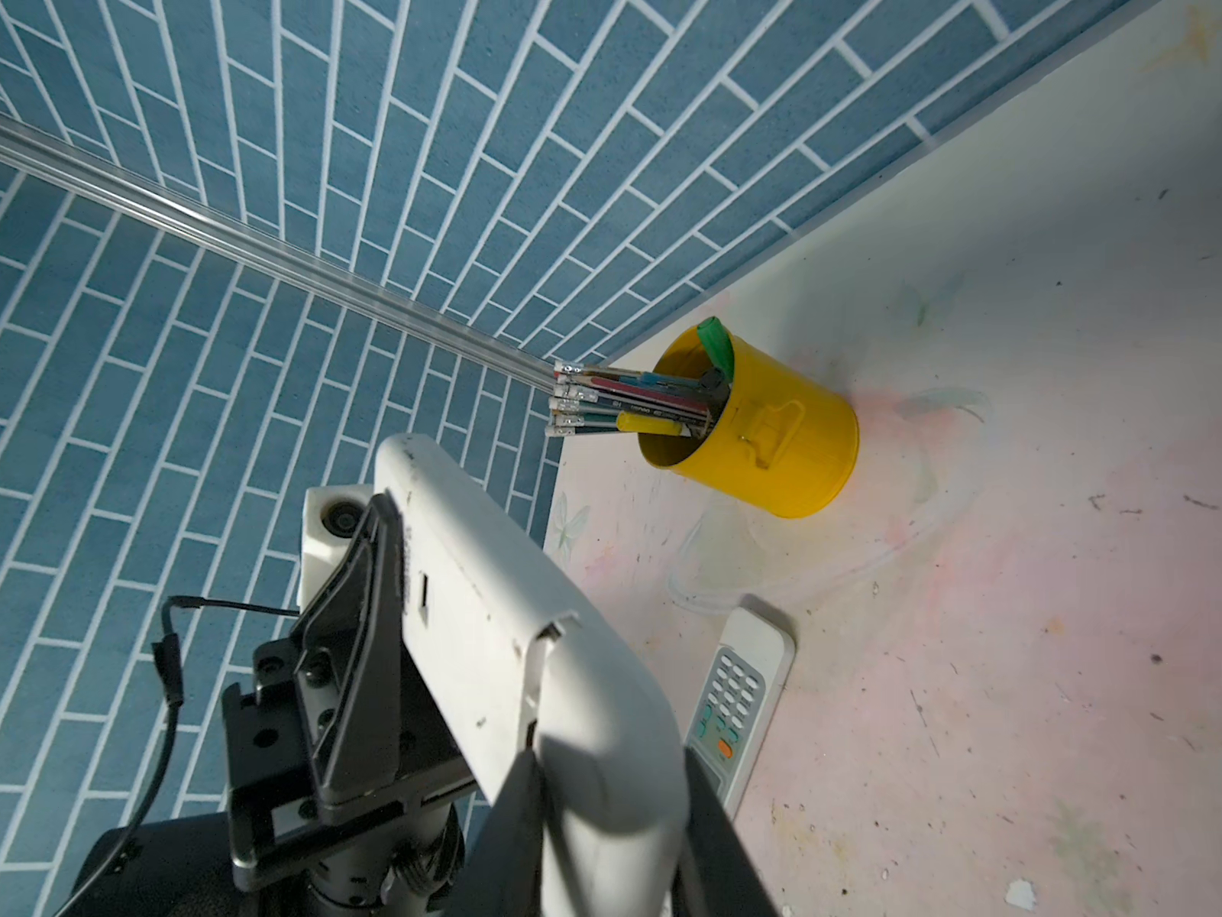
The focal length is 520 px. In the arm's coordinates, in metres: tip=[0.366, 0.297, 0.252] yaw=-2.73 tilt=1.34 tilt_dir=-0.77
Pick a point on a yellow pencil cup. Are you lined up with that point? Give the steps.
Yellow pencil cup: pixel (766, 432)
Going straight down, the gripper lands at: (1128, 837)
Gap right in the image ≈ -0.048 m
Gap up in the image ≈ 0.188 m
Image right, in the arm's axes = (cos(yaw), sin(yaw)) = (cos(-2.73), sin(-2.73)) = (-0.916, -0.400)
Image up, in the arm's axes = (-sin(yaw), cos(yaw)) = (0.400, -0.916)
Move = gap right · image right + gap up · image up = -0.048 · (-0.916, -0.400) + 0.188 · (0.400, -0.916) = (0.119, -0.153) m
New position = tip + move = (0.366, 0.297) + (0.119, -0.153) = (0.485, 0.144) m
Length of the move = √(0.119² + (-0.153)²) = 0.194 m
Lined up (within 0.02 m)? 0.194 ≥ 0.02, so no
